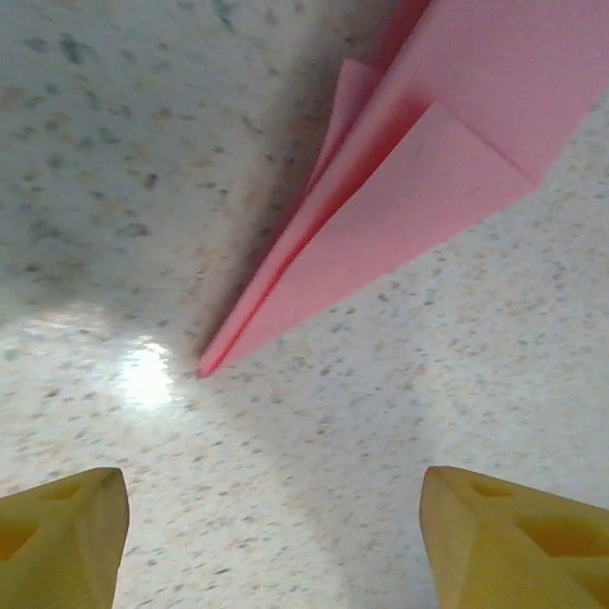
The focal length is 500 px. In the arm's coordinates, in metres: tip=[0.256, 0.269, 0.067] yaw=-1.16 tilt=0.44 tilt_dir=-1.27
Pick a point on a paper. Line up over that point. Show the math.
Paper: pixel (489, 83)
Going straight down, the gripper lands at: (188, 347)
Error right in the picture ~ 0.088 m
Error up in the picture ~ 0.063 m
Picture right, in the arm's axes = (cos(yaw), sin(yaw)) = (cos(-1.16), sin(-1.16)) = (0.399, -0.917)
Picture up, in the arm's axes = (-sin(yaw), cos(yaw)) = (0.917, 0.399)
Move = error right * picture right + error up * picture up = 0.088 * (0.399, -0.917) + 0.063 * (0.917, 0.399) = (0.093, -0.056) m
Goal = tip + move = (0.256, 0.269) + (0.093, -0.056) = (0.349, 0.213) m
Length of the move = sqrt(0.093**2 + (-0.056)**2) = 0.109 m
Already lined up (within 0.02 m)? 0.109 >= 0.02, so no
